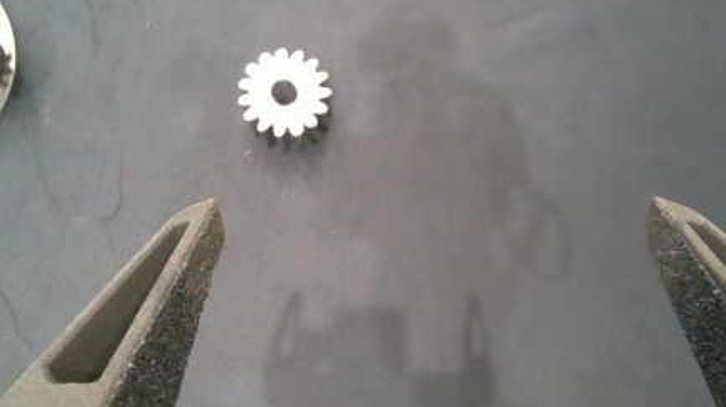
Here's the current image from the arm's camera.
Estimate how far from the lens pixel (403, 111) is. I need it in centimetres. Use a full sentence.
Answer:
Pixel (403, 111) appears at a camera distance of 34.2 cm.
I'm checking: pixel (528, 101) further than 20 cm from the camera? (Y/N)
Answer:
Y.
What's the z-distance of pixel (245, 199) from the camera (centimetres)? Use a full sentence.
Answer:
The z-distance from the camera to pixel (245, 199) is 33.0 cm.
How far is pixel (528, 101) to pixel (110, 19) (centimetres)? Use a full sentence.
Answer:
The distance separating pixel (528, 101) and pixel (110, 19) is roughly 26.2 cm.
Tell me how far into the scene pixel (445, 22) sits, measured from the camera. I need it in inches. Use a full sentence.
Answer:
From where the picture was taken, pixel (445, 22) is about 13.9 in away.
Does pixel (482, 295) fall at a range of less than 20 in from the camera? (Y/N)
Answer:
Y.
